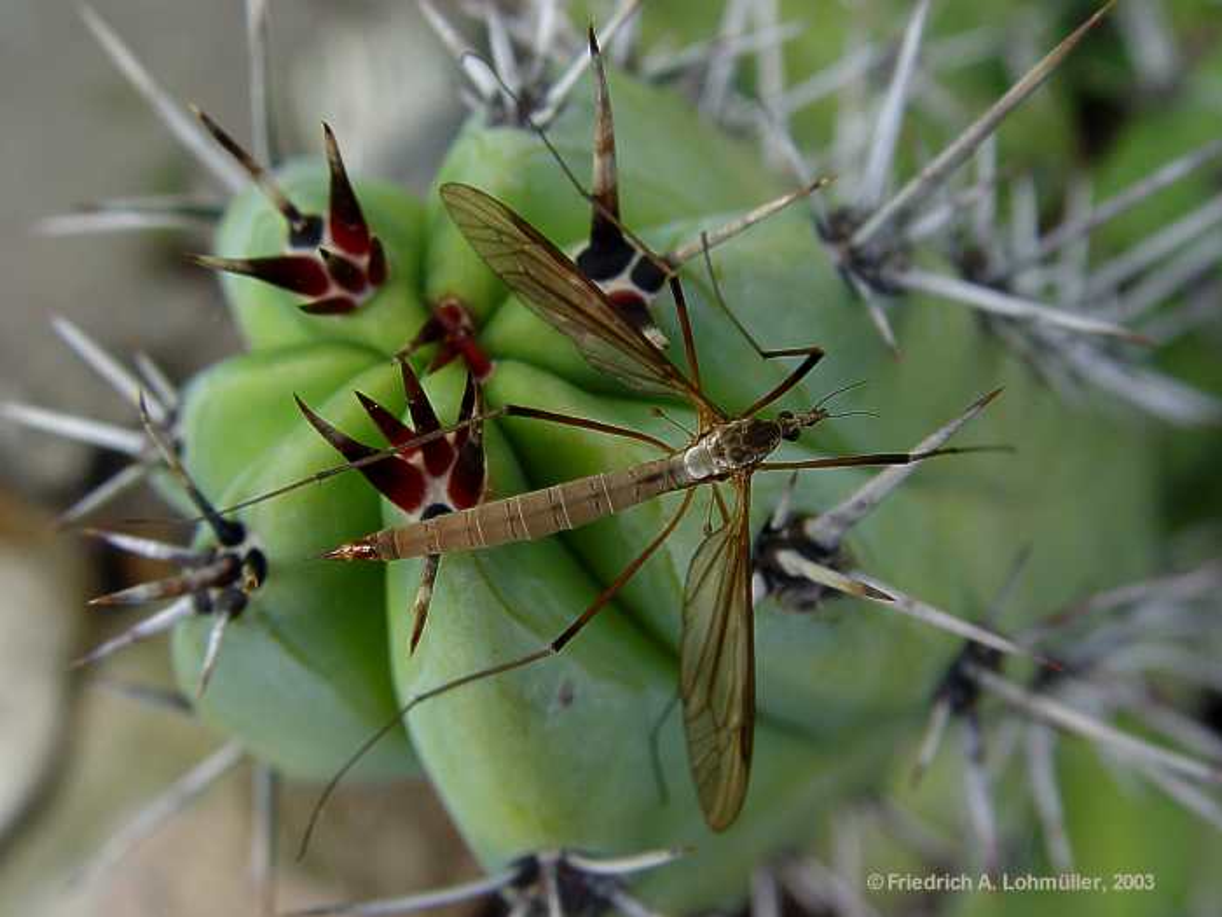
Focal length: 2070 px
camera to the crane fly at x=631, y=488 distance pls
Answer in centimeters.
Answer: Roughly 11.3 cm from the viewpoint.
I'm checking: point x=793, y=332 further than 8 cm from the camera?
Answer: Yes
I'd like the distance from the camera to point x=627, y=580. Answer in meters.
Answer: I'd estimate 0.116 m.
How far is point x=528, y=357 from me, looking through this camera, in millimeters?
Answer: Looks like 118 mm.
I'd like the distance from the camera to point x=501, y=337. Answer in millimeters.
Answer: Depth: 119 mm.
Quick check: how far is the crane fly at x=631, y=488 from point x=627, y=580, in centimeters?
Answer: Just about 0.6 cm.
